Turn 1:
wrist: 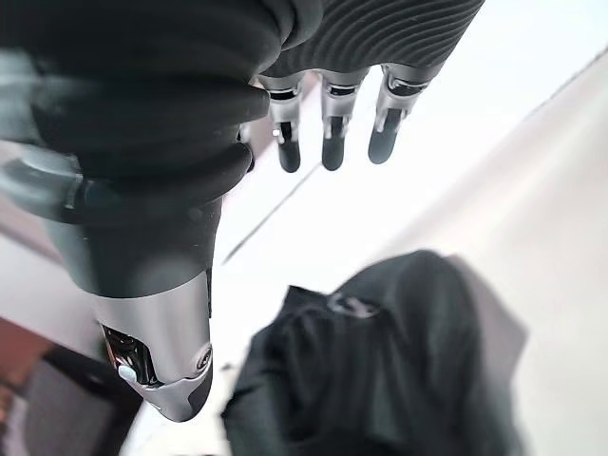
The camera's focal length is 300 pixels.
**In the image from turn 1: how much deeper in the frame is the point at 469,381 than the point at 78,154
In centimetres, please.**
roughly 16 centimeters

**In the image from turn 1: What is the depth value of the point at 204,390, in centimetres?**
roughly 9 centimeters

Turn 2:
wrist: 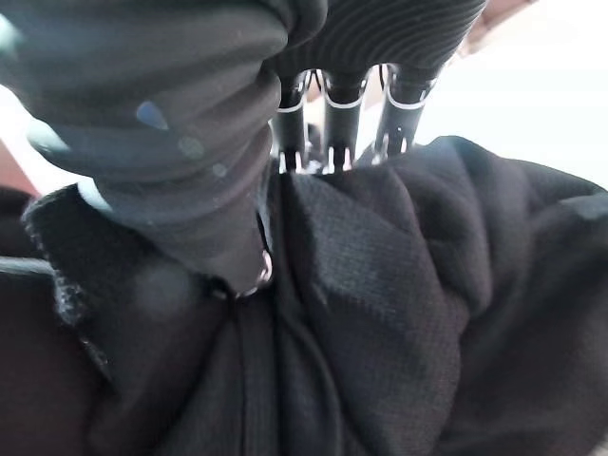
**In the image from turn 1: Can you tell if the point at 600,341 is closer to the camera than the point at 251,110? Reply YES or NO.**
NO

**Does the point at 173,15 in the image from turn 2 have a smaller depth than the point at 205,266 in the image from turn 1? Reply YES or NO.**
YES

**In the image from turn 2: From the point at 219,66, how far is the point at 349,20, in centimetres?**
roughly 4 centimeters

